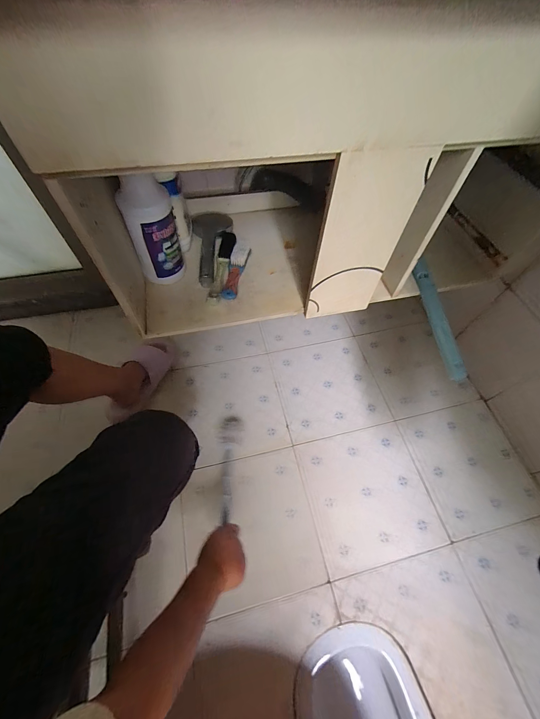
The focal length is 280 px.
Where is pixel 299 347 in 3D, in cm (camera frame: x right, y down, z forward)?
(9.5, -4.0, 92.7)

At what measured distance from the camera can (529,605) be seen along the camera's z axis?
23.72 inches

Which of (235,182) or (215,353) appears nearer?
(235,182)

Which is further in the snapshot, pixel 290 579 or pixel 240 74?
pixel 290 579

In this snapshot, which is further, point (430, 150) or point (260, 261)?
point (260, 261)

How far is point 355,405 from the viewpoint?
82.6cm

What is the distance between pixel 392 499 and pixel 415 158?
70.4cm

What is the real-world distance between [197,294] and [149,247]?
118mm

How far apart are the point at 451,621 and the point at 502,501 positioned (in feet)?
0.980

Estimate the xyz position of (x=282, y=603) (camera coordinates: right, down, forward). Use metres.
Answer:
(0.026, 0.514, 0.597)

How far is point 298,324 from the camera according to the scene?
0.970 metres

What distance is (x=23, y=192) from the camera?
2.191ft

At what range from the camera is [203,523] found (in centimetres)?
67.4

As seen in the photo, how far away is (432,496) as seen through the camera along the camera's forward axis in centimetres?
70.9

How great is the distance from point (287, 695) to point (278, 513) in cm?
29.0

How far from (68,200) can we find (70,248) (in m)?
0.619

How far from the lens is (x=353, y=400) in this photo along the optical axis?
83.5 cm

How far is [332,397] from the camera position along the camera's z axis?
834 mm

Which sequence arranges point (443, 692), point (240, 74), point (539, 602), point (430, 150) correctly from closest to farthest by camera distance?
point (240, 74) < point (430, 150) < point (443, 692) < point (539, 602)

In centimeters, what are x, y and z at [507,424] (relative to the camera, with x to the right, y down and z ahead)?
(64.7, 17.7, 77.3)

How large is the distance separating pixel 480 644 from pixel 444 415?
482 millimetres

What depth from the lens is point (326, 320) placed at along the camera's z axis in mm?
968

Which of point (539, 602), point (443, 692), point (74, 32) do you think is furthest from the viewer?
point (539, 602)
